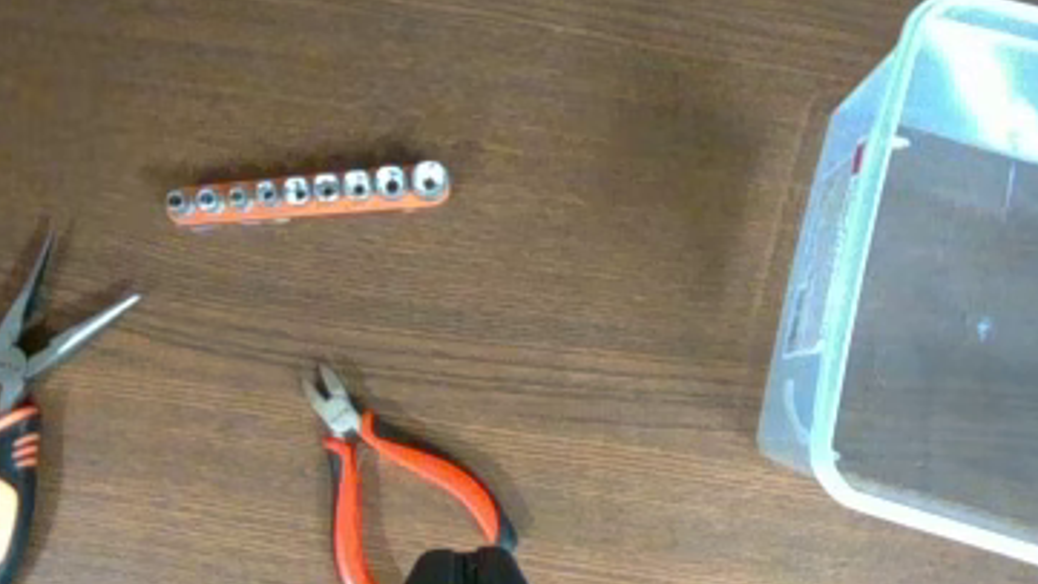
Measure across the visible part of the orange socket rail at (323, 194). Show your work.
True span ≈ 12.1 cm
Endpoints: (167, 209), (451, 183)
Apparent span = √((451 − 167)² + (209 − 183)²) = 285 px
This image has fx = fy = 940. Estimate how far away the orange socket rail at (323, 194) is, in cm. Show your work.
Distance = focal length × true span / apparent span = 940 × 12.1 / 285 = 39.9 cm
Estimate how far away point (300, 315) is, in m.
0.40
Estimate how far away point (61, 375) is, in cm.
39.9
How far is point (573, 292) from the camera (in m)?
0.41
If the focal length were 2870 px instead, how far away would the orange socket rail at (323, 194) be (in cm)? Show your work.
Distance = focal length × true span / apparent span = 2870 × 12.1 / 285 = 121.8 cm
